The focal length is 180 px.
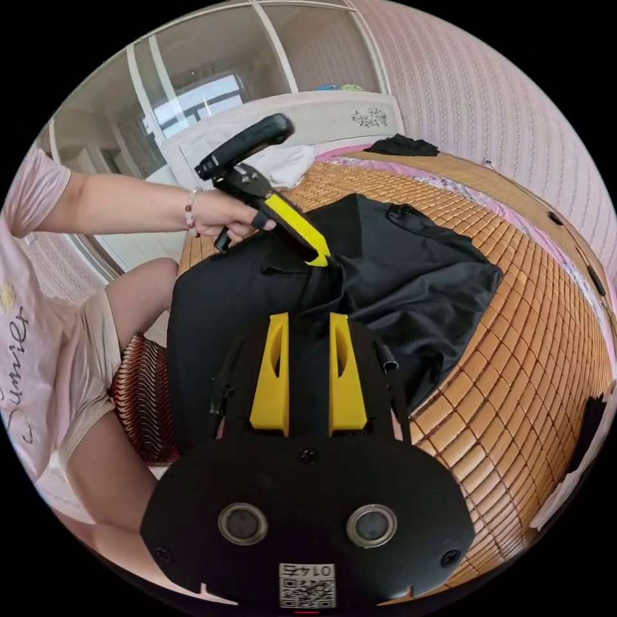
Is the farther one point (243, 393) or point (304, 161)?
point (304, 161)

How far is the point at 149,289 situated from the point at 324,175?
0.76 meters

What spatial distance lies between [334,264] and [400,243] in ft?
0.46

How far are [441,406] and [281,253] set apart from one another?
1.058 ft

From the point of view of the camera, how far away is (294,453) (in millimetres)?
44

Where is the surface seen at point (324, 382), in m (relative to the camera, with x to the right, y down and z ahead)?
(0.018, 0.069, 0.173)

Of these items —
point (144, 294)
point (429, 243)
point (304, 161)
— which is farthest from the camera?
point (304, 161)

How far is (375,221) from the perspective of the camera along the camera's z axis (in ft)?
1.08

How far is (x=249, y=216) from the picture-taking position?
19.6 cm

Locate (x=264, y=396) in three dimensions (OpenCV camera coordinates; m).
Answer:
(-0.017, 0.033, 0.067)

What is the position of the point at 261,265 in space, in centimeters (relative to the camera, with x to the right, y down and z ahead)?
(-8.2, -8.7, 31.1)

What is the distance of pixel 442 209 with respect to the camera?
0.33 m

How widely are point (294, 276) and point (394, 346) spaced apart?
0.572ft

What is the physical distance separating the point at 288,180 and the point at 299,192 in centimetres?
6.4

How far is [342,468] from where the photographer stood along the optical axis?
0.04 m

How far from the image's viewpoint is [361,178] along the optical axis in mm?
524

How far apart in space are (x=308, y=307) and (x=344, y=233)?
0.18 m

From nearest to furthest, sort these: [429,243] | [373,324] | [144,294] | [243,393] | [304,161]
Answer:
1. [243,393]
2. [373,324]
3. [429,243]
4. [144,294]
5. [304,161]

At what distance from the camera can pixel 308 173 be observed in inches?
27.42

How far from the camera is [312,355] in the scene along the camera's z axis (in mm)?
193

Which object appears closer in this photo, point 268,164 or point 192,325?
point 192,325

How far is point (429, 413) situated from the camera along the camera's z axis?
13.3 centimetres

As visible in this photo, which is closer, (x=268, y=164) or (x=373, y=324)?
(x=373, y=324)
